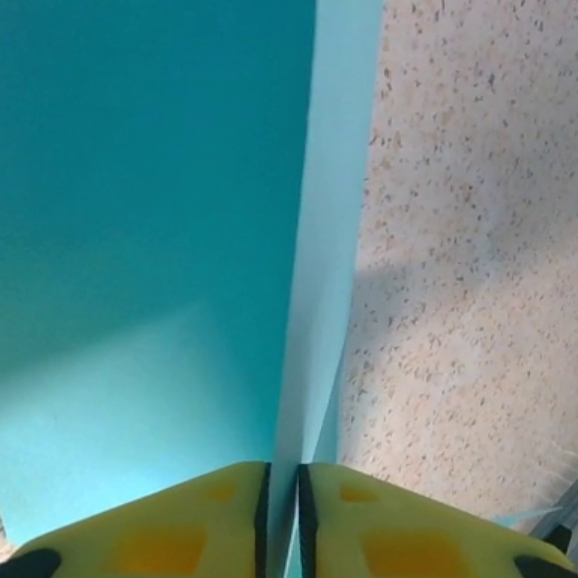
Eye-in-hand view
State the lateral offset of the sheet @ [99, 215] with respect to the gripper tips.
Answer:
left 3.3 centimetres
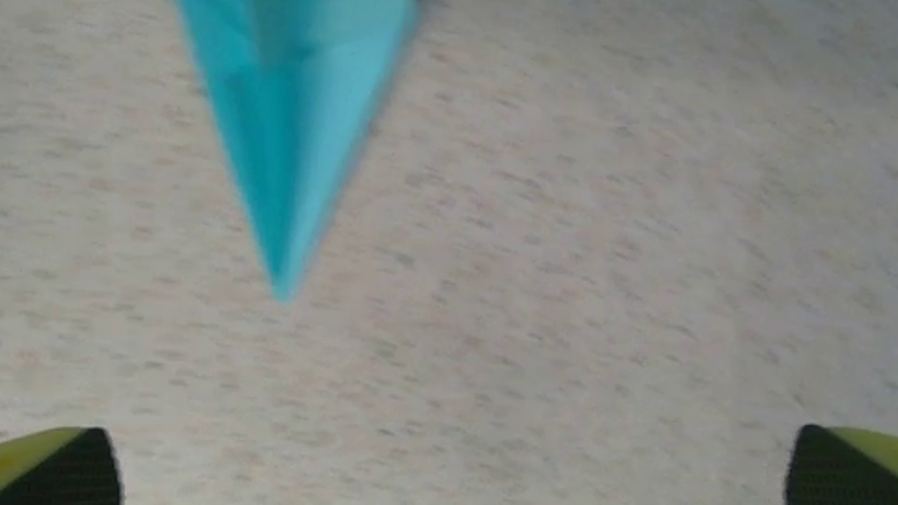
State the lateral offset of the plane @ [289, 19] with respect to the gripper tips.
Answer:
left 6.4 centimetres
